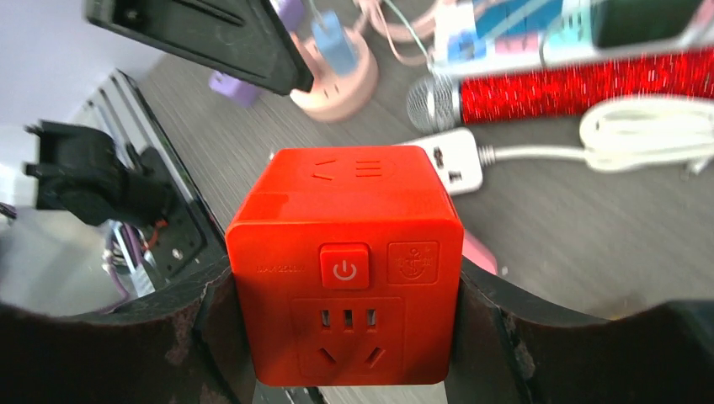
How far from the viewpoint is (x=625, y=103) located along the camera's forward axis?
26.3 cm

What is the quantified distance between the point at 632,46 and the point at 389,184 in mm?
275

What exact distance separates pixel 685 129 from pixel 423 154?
9.12 inches

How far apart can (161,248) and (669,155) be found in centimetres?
50.9

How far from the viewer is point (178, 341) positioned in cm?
6.9

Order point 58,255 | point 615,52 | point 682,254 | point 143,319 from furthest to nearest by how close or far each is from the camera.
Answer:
point 58,255
point 615,52
point 682,254
point 143,319

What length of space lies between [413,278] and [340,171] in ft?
0.139

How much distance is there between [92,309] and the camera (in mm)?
474

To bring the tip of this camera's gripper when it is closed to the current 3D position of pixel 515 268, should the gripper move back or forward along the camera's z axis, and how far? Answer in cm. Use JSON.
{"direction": "forward", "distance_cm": 14.1}

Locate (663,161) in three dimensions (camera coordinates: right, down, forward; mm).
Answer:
(220, -30, 260)

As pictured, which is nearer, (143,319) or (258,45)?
(143,319)

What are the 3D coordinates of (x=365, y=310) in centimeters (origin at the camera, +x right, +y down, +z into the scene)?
(0.2, 2.8, 9.6)

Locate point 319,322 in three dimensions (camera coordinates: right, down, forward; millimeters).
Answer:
(-11, 32, 98)

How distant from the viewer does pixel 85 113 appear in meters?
0.622

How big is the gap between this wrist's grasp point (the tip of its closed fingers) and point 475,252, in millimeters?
151

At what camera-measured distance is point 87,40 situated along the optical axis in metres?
0.570

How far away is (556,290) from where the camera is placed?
0.275 m

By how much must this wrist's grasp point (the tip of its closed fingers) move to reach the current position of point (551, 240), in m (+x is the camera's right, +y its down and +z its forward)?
(0.155, 0.012, 0.137)

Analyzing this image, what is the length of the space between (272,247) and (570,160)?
0.288m

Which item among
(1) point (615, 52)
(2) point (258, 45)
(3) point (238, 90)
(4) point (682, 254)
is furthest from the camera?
(3) point (238, 90)

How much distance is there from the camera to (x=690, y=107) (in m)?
0.245

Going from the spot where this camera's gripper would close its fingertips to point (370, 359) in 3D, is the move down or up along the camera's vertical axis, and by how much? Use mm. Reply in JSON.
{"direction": "down", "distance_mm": 28}

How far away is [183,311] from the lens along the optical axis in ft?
0.237

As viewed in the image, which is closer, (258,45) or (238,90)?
(258,45)

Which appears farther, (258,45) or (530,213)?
(530,213)

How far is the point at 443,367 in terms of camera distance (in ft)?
0.343

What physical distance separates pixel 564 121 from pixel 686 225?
11.5 cm
